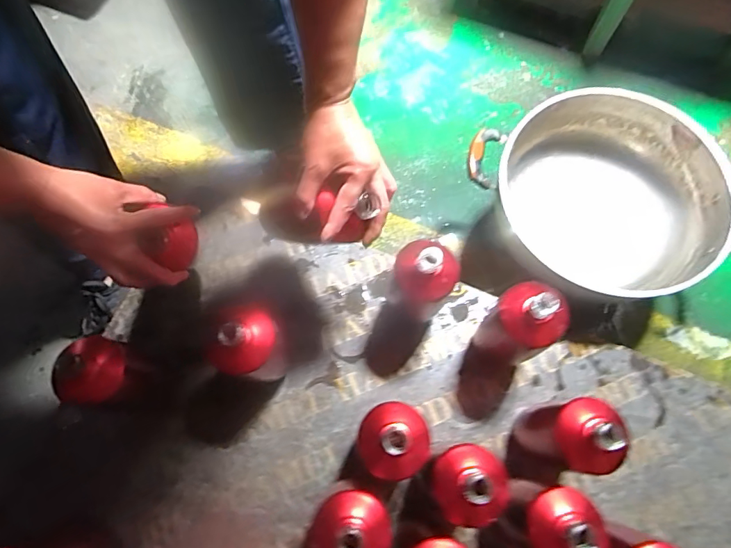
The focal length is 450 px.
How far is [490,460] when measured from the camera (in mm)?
473

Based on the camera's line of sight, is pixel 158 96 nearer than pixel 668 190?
No

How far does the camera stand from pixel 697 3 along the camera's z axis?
1.059m

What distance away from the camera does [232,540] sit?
58.9 centimetres

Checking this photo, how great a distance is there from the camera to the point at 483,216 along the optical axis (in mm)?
846

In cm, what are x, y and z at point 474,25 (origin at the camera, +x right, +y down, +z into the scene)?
(24.2, -55.3, 99.2)

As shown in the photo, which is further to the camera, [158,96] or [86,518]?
[158,96]

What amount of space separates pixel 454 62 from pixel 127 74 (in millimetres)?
703

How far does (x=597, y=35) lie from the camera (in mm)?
917

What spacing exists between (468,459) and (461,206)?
0.507 m

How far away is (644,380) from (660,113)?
408 millimetres

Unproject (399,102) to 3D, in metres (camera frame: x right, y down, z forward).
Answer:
(0.072, -0.359, 0.934)

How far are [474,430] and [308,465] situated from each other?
0.239m

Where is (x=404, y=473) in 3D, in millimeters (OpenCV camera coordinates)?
(41, 214, 478)

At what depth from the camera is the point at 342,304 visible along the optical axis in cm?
70.3

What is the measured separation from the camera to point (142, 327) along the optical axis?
675 millimetres

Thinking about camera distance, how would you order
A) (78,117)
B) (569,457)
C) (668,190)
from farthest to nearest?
(668,190)
(78,117)
(569,457)

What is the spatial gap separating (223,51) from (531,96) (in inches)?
24.90

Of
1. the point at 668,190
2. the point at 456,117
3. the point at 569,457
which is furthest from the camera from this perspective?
the point at 456,117

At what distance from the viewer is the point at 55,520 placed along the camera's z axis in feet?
2.011

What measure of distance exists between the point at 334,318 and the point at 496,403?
0.272 meters

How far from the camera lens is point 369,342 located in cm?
68.0
